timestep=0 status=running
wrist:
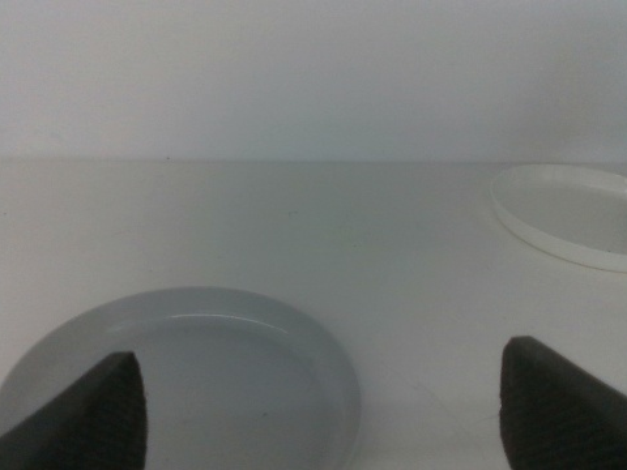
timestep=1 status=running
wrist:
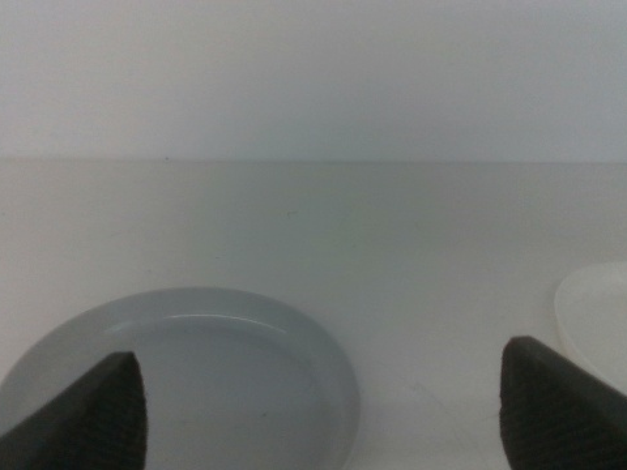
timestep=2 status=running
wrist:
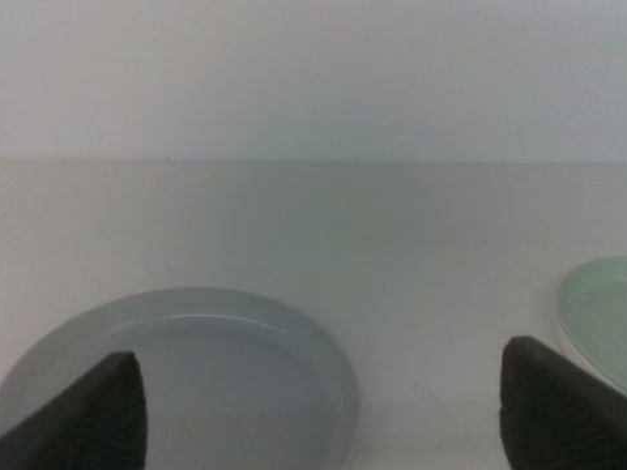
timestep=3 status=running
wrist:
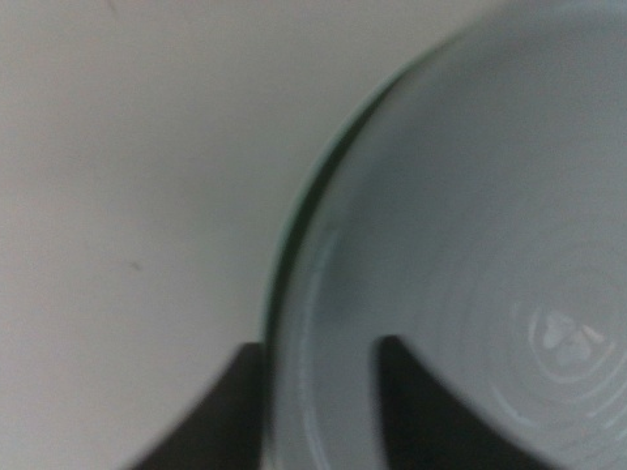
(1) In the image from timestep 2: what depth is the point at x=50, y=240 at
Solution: around 0.474 metres
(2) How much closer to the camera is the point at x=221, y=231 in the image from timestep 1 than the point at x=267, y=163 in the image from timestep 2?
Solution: 0.143 metres
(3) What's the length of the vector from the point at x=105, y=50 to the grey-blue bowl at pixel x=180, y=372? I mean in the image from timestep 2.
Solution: around 0.361 metres
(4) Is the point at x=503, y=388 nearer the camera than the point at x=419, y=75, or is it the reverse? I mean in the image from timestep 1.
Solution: the point at x=503, y=388
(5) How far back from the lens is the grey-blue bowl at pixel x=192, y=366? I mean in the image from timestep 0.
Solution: around 0.347 metres
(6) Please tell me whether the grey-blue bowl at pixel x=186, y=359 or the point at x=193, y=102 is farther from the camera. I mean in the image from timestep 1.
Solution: the point at x=193, y=102
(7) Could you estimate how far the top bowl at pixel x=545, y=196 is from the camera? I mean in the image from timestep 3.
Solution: around 0.177 metres
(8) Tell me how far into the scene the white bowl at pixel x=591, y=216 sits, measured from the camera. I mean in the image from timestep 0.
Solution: around 0.571 metres
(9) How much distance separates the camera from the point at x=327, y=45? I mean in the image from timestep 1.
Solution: around 0.580 metres
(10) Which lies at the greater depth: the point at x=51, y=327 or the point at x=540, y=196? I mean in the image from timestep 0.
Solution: the point at x=540, y=196
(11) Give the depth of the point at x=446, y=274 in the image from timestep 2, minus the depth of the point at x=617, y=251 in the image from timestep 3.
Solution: 0.275 metres
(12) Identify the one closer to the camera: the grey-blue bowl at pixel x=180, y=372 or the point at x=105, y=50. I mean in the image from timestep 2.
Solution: the grey-blue bowl at pixel x=180, y=372
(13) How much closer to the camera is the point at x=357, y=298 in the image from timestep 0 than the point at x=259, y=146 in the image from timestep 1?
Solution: 0.205 metres
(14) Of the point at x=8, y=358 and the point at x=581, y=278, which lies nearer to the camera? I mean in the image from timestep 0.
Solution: the point at x=8, y=358
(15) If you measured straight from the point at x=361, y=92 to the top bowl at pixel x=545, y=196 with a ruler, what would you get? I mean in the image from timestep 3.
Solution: around 0.065 metres
